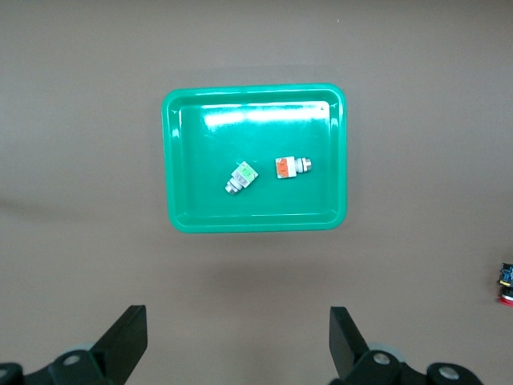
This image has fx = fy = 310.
Question: Checking: how far is the green tray @ <255, 223> from my camera right now, in centimetres? Format: JSON
Answer: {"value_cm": 58.3}

Question: Please check if the fingers are aligned to the green tray @ <255, 223> within 1.4 cm. Format: JSON
Answer: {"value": false}

